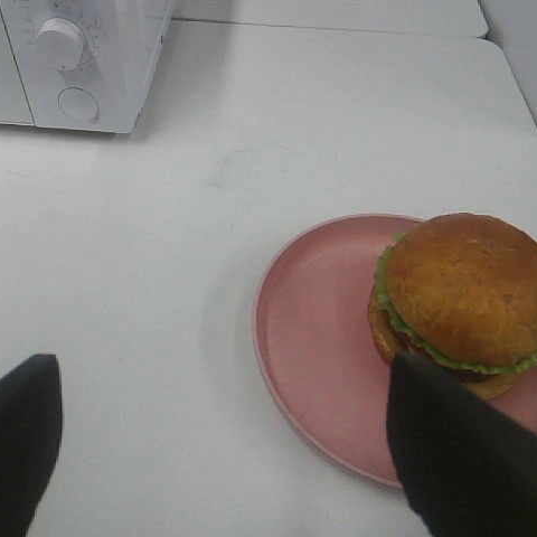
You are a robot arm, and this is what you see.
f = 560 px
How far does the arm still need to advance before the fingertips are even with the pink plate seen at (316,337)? 239 mm
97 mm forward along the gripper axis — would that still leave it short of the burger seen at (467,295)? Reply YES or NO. YES
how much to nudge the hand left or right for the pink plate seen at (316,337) Right: 68 mm
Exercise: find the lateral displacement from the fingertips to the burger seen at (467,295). Right: 135 mm
